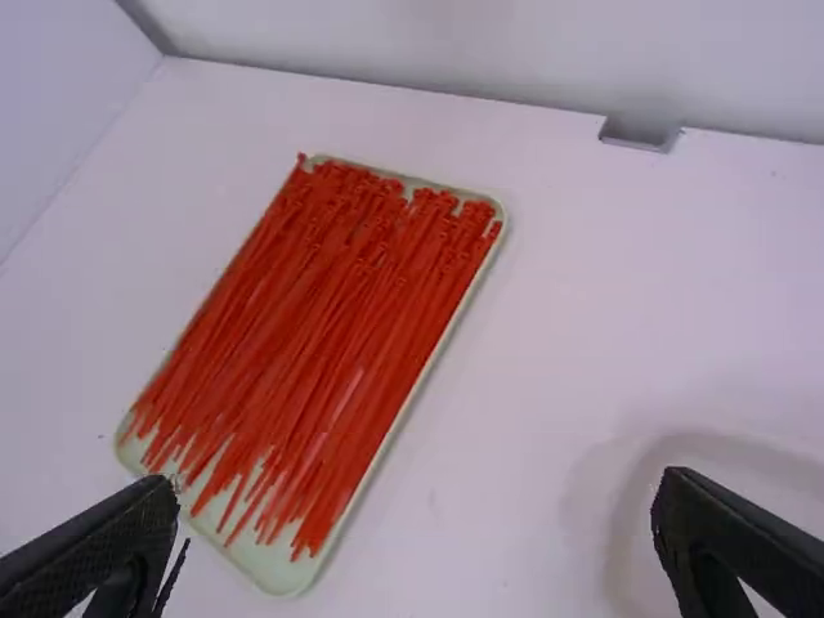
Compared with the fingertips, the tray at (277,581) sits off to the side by 106 mm to the left.
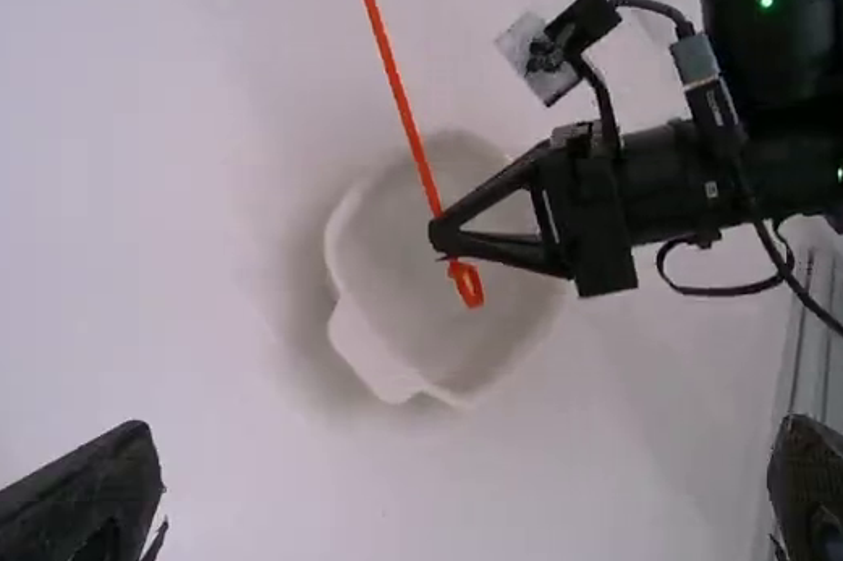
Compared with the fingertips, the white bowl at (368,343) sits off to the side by 50 mm to the left.
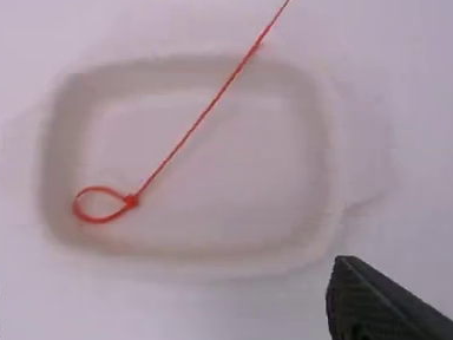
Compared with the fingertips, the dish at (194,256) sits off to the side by 20 mm to the right.
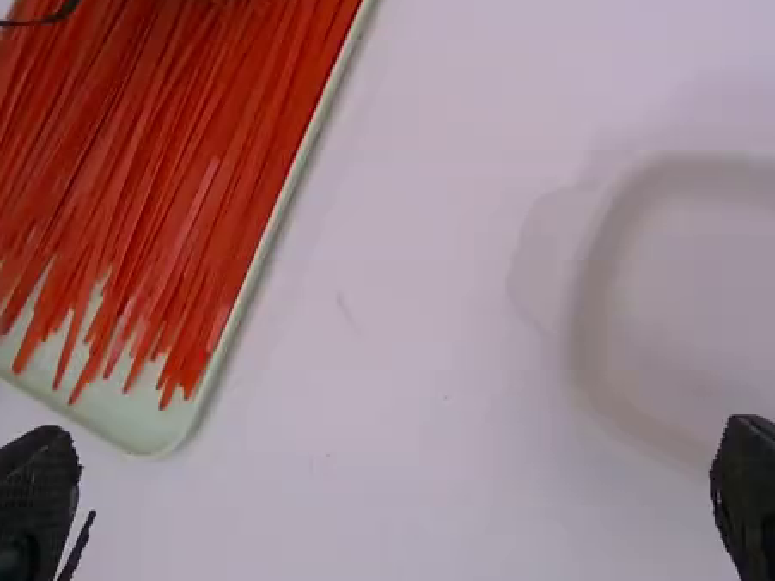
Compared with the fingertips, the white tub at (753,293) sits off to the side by 163 mm to the right.
